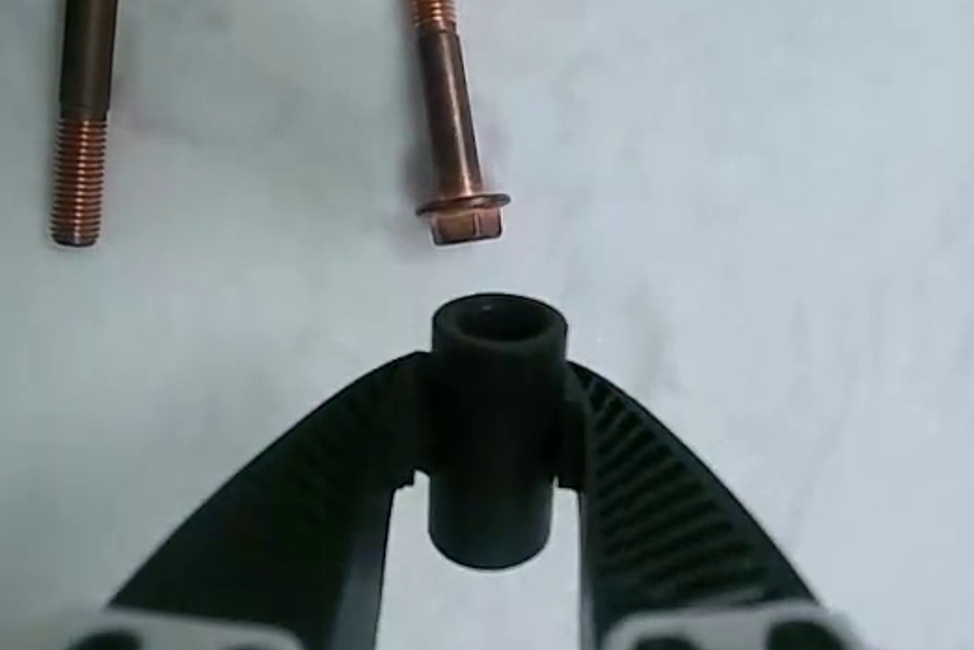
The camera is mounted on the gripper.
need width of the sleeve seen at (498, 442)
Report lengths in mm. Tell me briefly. Around 21 mm across.
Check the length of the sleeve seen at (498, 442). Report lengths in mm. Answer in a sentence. I make the sleeve seen at (498, 442) about 44 mm.
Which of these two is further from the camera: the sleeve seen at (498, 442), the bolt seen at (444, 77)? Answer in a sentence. The farther one is the bolt.
